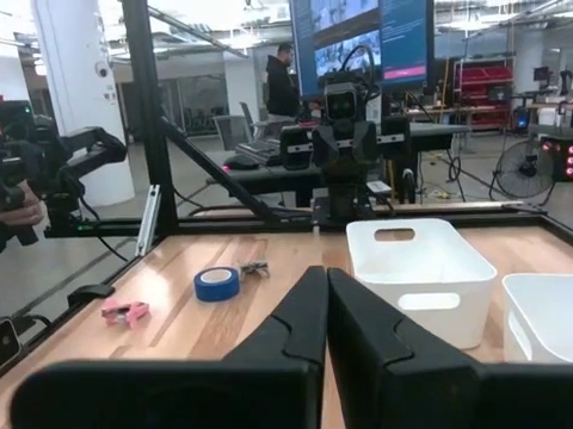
What depth does the camera see the point at (x=75, y=166) at?
a) 840 millimetres
b) 1471 millimetres
a) 840 millimetres

Estimate how far the point at (x=90, y=72) lies from the point at (x=242, y=166) in the physical scene.
a) 5922 millimetres
b) 27286 millimetres
c) 2759 millimetres
d) 12711 millimetres
c) 2759 millimetres

Please tell me the depth of the point at (x=90, y=72) as seen from the camera.
a) 3218 millimetres
b) 1637 millimetres
a) 3218 millimetres

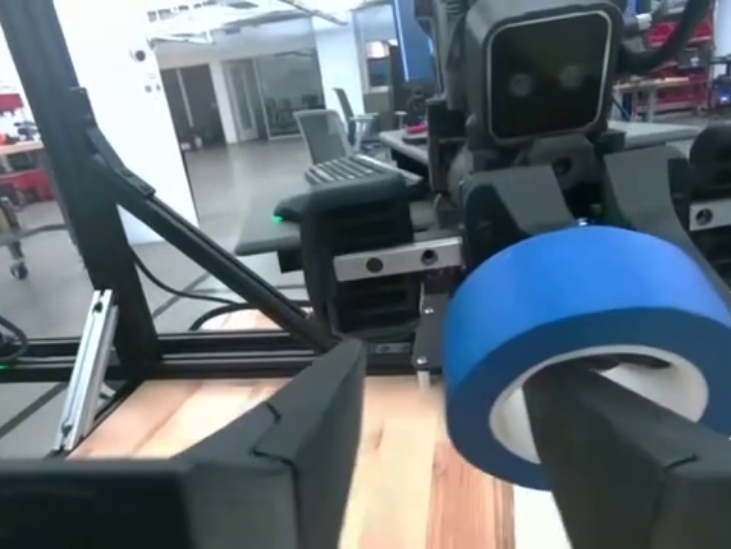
What depth does the camera see the point at (x=128, y=41) at?
a) 7608 millimetres
b) 3494 millimetres
b) 3494 millimetres

Estimate how far the point at (x=696, y=92) lies from the point at (x=702, y=241) in the physical scene.
a) 10329 millimetres
b) 37538 millimetres
c) 19690 millimetres
d) 5418 millimetres
d) 5418 millimetres

Please tell me the depth of the point at (x=408, y=153) as seen from the camera.
a) 919 millimetres
b) 648 millimetres
c) 457 millimetres
a) 919 millimetres

